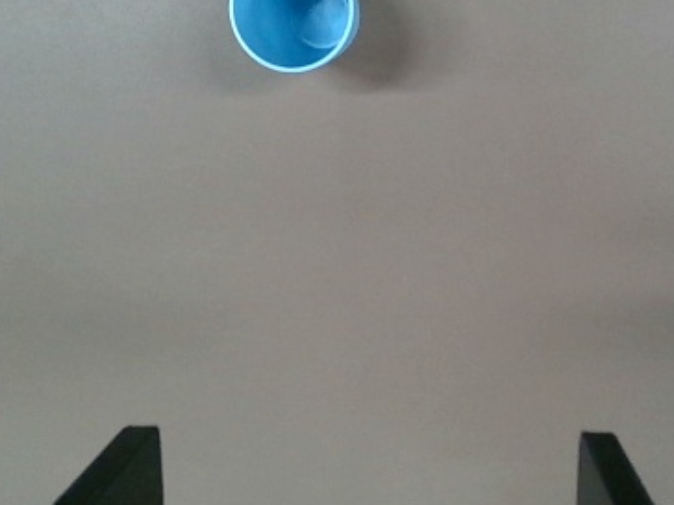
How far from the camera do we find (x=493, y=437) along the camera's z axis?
606mm

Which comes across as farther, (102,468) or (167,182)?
(167,182)

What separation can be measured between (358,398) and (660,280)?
0.27 metres

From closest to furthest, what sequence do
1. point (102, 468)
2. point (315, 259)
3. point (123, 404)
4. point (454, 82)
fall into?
point (102, 468), point (454, 82), point (315, 259), point (123, 404)

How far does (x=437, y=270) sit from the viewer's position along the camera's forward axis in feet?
1.89

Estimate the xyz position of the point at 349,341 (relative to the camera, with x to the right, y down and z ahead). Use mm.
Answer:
(11, 73, 606)

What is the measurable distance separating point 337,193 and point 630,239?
234mm

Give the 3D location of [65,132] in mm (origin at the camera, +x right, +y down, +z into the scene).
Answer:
(-217, -98, 599)

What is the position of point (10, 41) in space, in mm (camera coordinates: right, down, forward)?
(-258, -169, 587)

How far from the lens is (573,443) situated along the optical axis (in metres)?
0.59

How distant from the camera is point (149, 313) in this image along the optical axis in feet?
2.07

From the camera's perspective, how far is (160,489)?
16.7cm

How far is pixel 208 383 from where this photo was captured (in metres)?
0.64

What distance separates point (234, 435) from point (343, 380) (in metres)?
0.11

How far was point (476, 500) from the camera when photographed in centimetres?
62.4

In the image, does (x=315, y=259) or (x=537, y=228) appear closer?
(x=537, y=228)

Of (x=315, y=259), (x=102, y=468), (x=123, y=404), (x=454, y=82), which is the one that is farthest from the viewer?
(x=123, y=404)

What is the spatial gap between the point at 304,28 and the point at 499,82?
0.15 m

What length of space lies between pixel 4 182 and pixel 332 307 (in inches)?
11.39

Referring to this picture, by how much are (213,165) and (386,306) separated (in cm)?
17.9

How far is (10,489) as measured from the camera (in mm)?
699

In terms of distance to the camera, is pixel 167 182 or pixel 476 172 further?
pixel 167 182

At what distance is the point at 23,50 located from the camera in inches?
23.12
